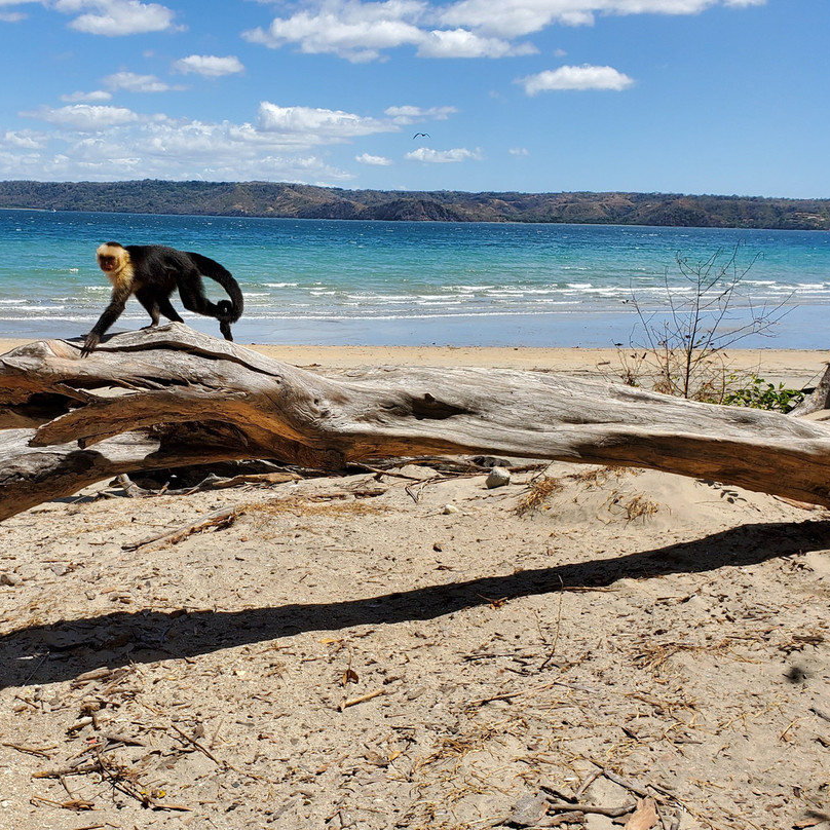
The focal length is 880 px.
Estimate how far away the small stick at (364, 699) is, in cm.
344.9
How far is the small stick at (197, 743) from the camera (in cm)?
324.0
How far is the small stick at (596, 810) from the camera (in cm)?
267.0
